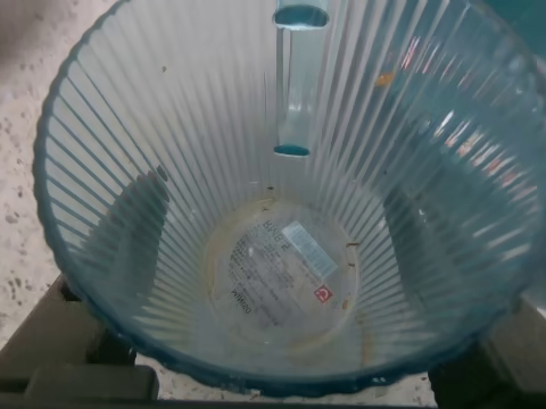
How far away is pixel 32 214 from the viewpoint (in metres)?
0.161

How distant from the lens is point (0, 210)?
0.157 meters

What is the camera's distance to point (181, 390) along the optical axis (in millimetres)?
155

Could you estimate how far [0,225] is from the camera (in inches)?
6.11

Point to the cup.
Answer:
[291, 261]

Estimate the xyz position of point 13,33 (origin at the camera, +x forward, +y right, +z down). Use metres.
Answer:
(0.188, -0.140, -0.093)

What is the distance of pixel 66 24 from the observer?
7.84 inches

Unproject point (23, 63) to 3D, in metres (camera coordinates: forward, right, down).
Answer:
(0.184, -0.132, -0.075)

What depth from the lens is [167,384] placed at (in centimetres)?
15.4

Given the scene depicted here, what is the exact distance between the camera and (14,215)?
6.24 inches

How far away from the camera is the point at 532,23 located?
261 mm
